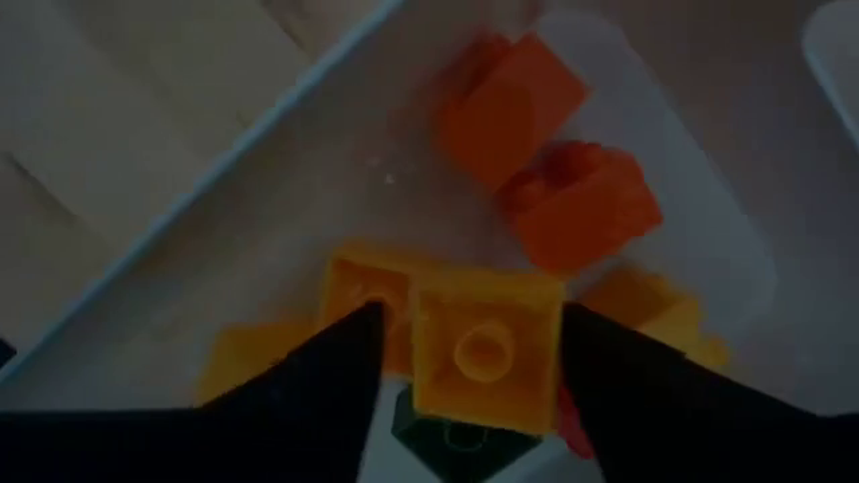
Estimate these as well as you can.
Q: open gripper how much for the orange block at (487, 319)?
A: 0.031 metres
Q: Give me the range from the camera to the orange block at (487, 319).
A: 0.092 metres
